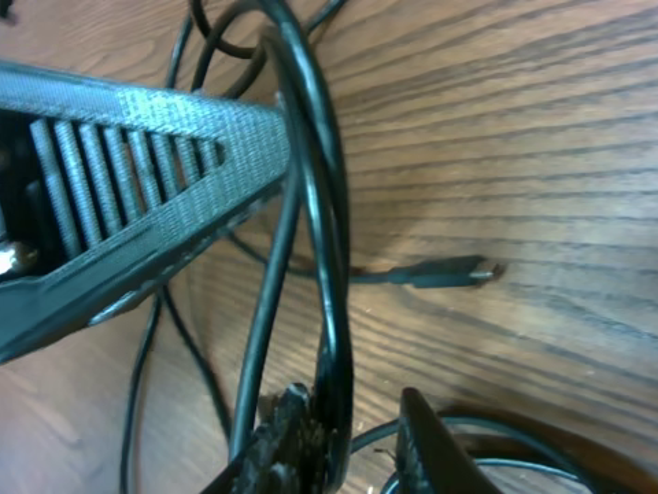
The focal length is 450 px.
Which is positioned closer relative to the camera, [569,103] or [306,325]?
[569,103]

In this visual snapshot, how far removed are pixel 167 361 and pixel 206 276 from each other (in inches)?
2.29

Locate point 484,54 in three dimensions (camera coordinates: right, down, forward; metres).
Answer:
(0.054, -0.067, 0.149)

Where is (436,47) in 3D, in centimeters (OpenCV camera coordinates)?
(4.0, -7.4, 16.2)

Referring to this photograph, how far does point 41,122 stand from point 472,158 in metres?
0.121

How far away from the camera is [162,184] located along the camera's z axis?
0.103m

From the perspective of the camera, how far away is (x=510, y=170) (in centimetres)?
13.9

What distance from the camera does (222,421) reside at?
22.0cm

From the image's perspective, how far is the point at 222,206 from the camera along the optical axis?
0.101 m

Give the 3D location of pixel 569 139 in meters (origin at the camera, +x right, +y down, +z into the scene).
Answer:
(0.072, -0.032, 0.128)

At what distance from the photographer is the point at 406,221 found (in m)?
0.164

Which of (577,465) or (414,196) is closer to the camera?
(577,465)

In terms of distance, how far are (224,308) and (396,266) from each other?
0.105 m

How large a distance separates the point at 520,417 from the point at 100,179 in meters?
0.131

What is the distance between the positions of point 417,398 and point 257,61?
0.198 metres

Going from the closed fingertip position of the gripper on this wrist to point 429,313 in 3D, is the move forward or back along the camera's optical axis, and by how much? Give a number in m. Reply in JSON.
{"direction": "forward", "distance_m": 0.059}

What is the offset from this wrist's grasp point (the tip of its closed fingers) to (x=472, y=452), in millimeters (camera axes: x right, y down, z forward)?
(39, 31, 44)

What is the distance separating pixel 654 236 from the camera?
0.111 metres

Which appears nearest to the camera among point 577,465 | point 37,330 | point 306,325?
point 37,330

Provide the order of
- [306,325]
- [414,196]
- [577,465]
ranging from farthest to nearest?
[306,325]
[414,196]
[577,465]

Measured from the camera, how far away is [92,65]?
39.2 centimetres

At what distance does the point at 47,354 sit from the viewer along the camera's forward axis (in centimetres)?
38.5

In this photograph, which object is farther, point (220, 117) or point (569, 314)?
point (569, 314)

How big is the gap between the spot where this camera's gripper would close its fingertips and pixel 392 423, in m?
0.070

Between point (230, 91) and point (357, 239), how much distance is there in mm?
123

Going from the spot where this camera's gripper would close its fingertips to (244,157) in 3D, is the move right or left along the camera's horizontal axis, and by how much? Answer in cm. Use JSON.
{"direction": "left", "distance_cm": 2.6}

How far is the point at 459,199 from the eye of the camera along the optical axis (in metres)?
0.150
